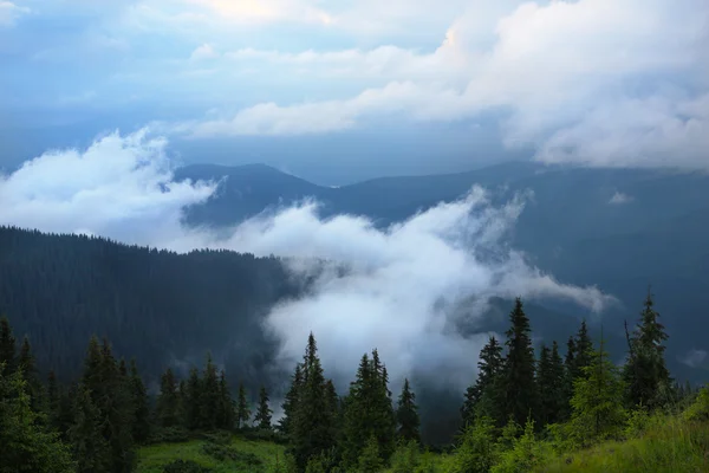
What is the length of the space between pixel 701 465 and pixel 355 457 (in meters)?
29.6

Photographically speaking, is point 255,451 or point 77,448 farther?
point 255,451

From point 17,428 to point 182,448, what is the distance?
138ft

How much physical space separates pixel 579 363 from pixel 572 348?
6.92 metres

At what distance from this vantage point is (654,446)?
391 inches

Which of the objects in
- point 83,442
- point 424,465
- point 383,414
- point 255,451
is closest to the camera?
point 424,465

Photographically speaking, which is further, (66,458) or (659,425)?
(66,458)

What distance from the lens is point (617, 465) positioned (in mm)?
9719

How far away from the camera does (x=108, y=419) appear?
3662 centimetres

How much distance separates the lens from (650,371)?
33750 mm

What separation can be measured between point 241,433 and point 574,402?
214 ft

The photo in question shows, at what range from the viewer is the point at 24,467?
17156mm

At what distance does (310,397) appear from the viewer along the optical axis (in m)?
40.9

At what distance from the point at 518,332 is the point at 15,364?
45.2 m

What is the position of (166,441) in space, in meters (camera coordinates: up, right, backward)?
(-24.90, -22.89, -59.56)

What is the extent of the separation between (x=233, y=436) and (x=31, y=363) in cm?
2917

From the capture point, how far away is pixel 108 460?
34781mm

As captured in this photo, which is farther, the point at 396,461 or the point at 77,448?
the point at 77,448

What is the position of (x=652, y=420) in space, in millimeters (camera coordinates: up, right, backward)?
(-5547, 9007, -14805)

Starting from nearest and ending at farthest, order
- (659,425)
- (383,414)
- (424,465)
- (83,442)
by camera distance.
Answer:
(659,425) → (424,465) → (83,442) → (383,414)

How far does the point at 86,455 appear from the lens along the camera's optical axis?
3238cm

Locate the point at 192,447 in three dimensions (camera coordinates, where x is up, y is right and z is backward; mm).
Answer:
(-23924, -18429, -55625)

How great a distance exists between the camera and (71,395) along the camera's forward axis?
4047 cm
